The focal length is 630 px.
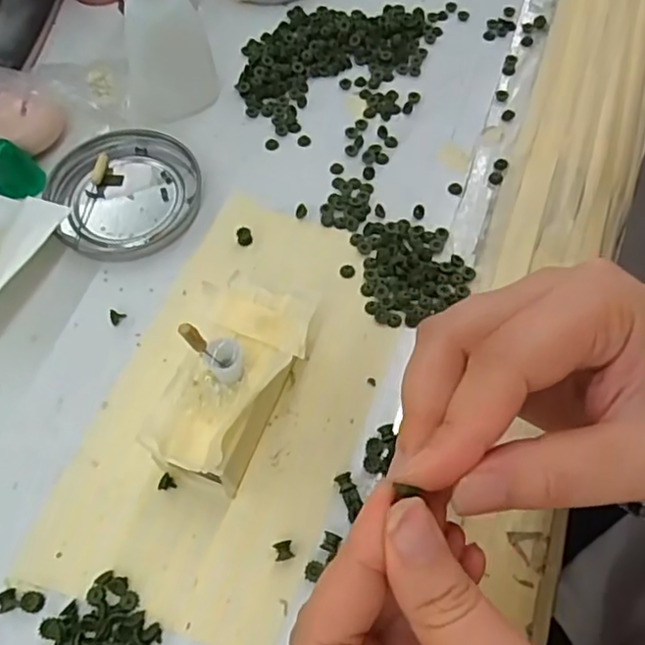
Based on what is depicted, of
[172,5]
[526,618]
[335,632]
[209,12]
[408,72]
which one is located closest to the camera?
[335,632]

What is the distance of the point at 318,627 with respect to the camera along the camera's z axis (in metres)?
0.154

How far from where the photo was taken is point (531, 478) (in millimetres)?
169

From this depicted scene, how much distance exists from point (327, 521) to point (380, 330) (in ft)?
0.293

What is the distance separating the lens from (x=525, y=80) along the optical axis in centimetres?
36.1

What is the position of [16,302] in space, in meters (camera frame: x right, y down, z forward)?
(-0.146, -0.010, 0.303)

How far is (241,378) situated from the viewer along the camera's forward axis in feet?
0.817

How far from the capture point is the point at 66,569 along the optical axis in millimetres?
248

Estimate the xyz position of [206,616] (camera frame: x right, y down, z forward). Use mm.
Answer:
(-44, 111, 240)

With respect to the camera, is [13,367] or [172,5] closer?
[13,367]

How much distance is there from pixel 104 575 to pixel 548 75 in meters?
0.337

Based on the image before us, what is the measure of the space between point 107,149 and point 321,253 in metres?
0.134

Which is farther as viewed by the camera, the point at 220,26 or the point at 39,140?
the point at 220,26

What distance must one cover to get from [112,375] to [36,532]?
0.233 ft

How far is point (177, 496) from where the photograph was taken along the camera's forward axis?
25.9cm

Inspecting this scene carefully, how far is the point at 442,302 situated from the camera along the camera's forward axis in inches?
11.74

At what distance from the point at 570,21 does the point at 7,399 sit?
37.6 cm

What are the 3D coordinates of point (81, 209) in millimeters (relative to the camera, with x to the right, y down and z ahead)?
(-126, -59, 331)

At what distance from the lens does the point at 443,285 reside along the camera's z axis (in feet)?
0.987

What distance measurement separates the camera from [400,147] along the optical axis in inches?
13.63

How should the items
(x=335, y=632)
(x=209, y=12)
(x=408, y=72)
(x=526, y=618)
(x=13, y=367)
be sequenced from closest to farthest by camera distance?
(x=335, y=632) < (x=526, y=618) < (x=13, y=367) < (x=408, y=72) < (x=209, y=12)

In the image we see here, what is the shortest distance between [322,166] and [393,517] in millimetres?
225

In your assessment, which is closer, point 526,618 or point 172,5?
point 526,618
